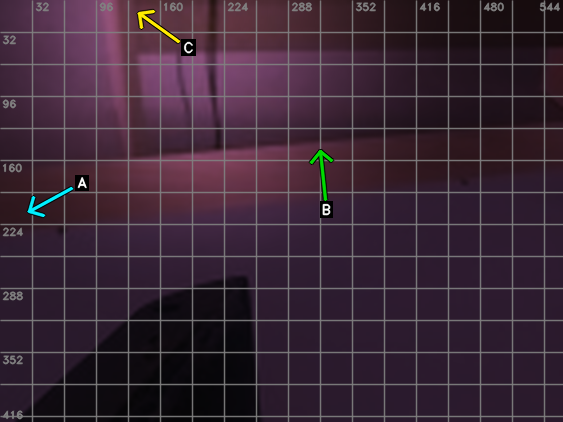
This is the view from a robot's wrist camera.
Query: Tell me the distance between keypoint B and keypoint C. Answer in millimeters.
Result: Roughly 1127 millimeters in a straight line.
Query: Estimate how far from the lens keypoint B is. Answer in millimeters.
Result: Roughly 528 millimeters from the viewpoint.
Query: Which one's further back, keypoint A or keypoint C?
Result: Keypoint C is further.
